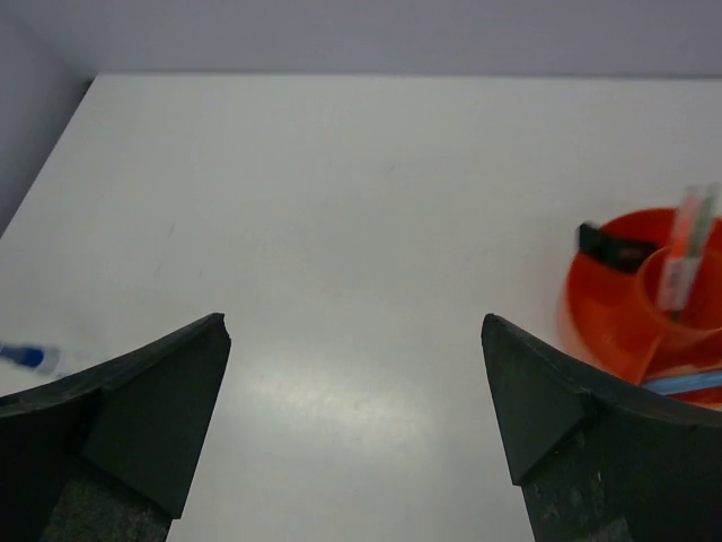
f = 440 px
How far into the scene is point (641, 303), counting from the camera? 0.301 m
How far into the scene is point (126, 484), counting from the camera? 0.089 m
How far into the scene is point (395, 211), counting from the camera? 0.504 m
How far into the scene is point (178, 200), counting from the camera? 0.593 m
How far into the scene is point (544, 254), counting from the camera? 0.443 m
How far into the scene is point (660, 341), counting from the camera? 0.301 m
